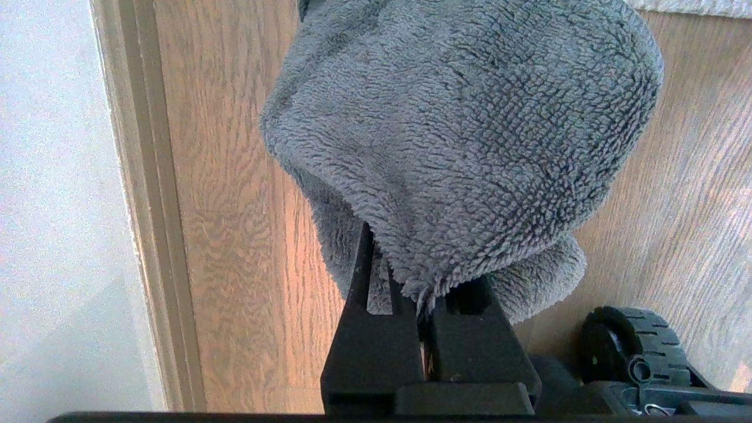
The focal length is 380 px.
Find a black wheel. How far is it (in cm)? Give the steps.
Position in the image: (627, 339)
Opposite edges: (577, 343), (681, 347)
Size in pixels = √((681 − 577)² + (347 − 343)²) = 104 px
Real size ≈ 12.6 cm
Depth = focal length × real size / size in pixels = 380 × 12.6 / 104 = 46.0 cm
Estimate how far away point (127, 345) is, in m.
0.481
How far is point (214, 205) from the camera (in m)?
0.502
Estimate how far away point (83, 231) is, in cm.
38.7
